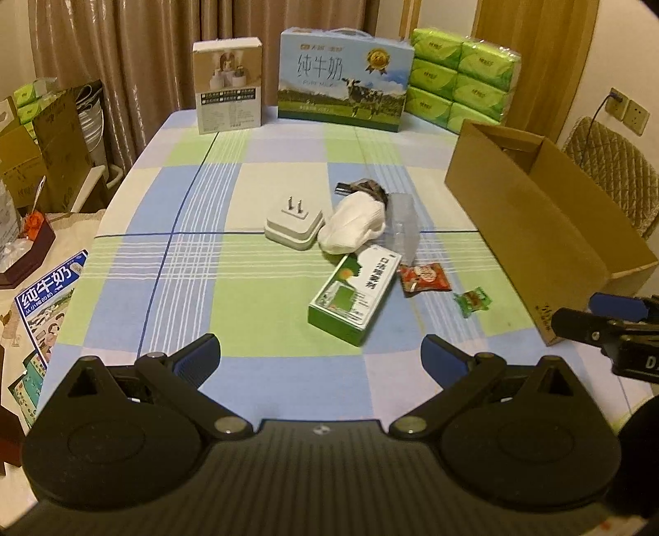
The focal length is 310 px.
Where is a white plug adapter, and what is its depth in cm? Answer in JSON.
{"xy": [293, 222], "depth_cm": 36.2}
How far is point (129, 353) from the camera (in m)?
0.252
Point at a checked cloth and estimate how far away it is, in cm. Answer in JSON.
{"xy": [198, 264], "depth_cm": 34.1}
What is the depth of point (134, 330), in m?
0.271
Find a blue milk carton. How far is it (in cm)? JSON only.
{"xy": [344, 78], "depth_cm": 54.9}
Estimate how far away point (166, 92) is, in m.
1.245
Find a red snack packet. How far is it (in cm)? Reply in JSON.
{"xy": [424, 278], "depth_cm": 33.3}
